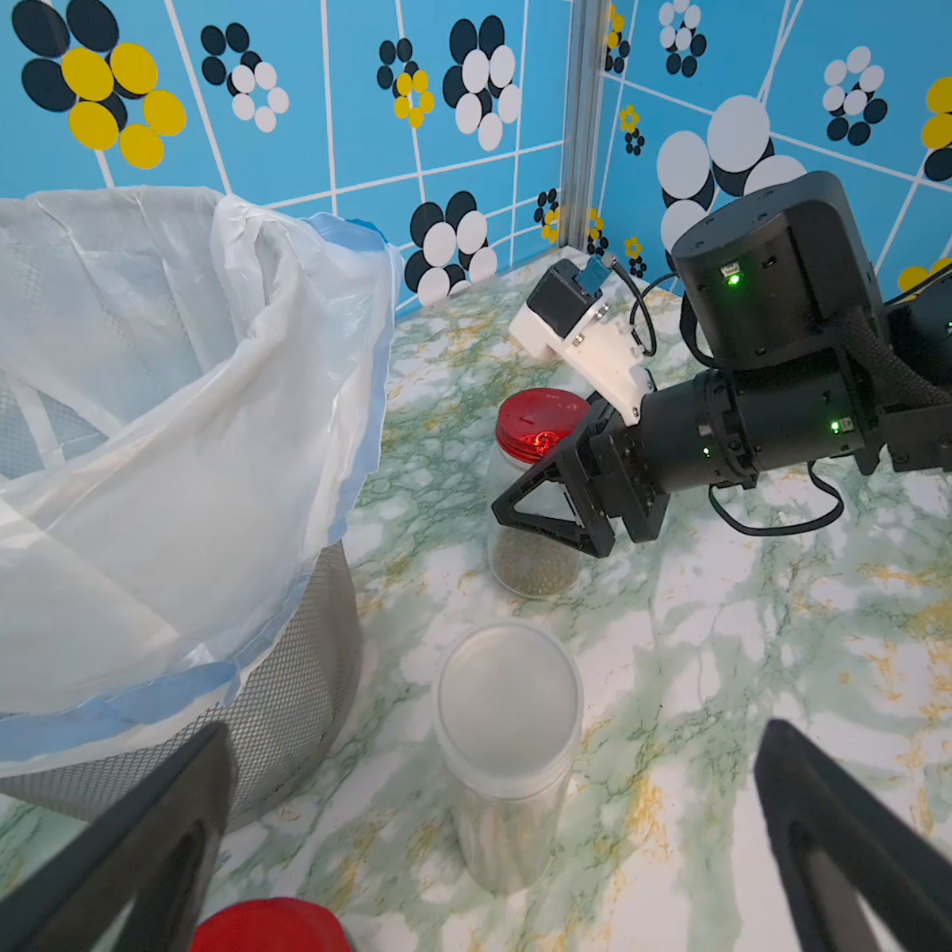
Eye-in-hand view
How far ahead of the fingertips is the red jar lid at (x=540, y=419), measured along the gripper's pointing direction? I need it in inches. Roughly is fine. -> 10in.
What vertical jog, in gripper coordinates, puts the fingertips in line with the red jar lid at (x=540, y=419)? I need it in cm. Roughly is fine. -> Down 5cm.
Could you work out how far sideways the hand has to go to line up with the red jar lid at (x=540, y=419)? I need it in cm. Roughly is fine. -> Right 4cm.
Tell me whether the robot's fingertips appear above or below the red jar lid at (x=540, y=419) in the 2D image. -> Below.
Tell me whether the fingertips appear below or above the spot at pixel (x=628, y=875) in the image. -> Above.
